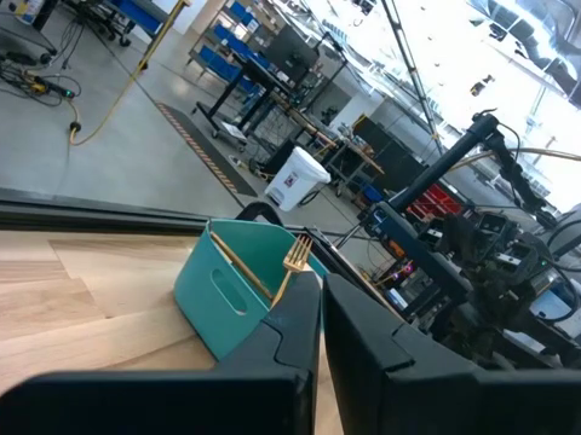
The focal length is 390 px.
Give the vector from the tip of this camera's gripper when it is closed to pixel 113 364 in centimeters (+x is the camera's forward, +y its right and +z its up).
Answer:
(16.2, -13.4, -8.3)

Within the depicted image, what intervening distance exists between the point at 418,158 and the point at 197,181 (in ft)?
8.915

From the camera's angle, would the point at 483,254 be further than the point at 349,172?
No

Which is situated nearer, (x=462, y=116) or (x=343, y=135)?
(x=462, y=116)

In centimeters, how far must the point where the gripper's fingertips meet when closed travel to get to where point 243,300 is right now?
24.5

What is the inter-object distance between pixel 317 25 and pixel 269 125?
137.2 centimetres

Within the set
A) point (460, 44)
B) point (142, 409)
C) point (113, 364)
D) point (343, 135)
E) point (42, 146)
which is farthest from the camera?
point (343, 135)

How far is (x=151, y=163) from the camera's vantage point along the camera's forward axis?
9.999ft

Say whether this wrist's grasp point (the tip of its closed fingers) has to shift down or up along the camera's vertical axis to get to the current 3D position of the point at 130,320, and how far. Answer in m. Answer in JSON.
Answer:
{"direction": "down", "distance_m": 0.064}

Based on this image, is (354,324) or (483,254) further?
(483,254)

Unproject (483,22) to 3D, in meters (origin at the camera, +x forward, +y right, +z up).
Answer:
(3.817, 1.874, 1.898)

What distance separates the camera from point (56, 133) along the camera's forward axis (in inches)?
93.65

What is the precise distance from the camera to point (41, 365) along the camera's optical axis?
0.236 m

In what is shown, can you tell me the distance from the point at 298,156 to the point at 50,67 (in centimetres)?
242.1

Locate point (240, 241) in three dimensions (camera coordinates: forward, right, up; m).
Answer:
(0.480, -0.062, -0.029)

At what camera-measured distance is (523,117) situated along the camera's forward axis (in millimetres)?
4123

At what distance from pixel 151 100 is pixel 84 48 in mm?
783

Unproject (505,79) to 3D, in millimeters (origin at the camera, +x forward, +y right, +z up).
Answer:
(4125, 2254, 1454)

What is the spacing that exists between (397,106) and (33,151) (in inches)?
154.63

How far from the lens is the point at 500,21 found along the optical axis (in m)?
3.653

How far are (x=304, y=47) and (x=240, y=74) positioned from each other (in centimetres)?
79.5

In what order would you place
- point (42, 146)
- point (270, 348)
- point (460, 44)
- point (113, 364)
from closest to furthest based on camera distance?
point (270, 348)
point (113, 364)
point (42, 146)
point (460, 44)

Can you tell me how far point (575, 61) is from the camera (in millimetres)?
3257

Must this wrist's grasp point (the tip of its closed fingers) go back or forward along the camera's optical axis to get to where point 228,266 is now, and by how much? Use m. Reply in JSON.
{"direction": "forward", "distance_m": 0.241}

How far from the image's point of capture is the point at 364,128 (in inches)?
194.25

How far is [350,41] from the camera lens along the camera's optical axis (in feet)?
15.787

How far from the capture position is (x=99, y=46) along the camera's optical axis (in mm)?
4296
